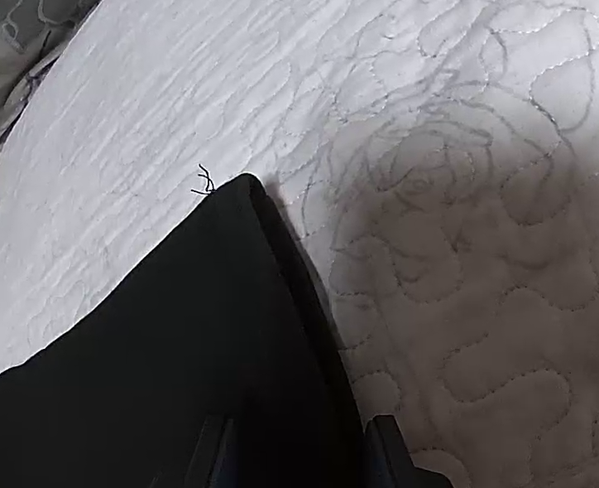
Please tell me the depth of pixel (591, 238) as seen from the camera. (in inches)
Approx. 4.1 in.
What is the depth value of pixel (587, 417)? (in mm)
Approx. 93 mm.
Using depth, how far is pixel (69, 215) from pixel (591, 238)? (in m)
Approx. 0.259 m.
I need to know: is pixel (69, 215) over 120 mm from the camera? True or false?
True.
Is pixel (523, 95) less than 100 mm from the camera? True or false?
False.
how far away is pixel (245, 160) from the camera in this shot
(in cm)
Approx. 18.5 cm.
